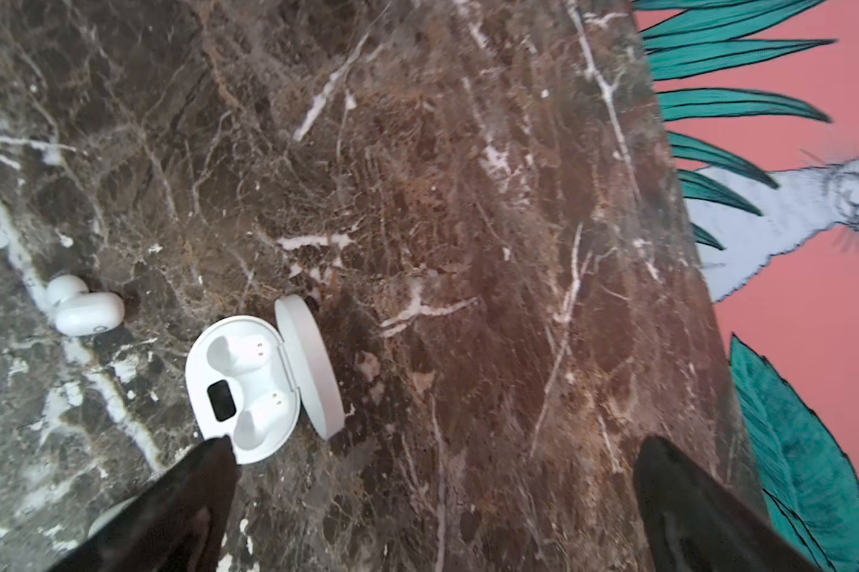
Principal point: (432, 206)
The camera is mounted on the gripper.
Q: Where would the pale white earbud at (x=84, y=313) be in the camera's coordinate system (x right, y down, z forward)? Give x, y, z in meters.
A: (-0.136, 0.031, 0.159)
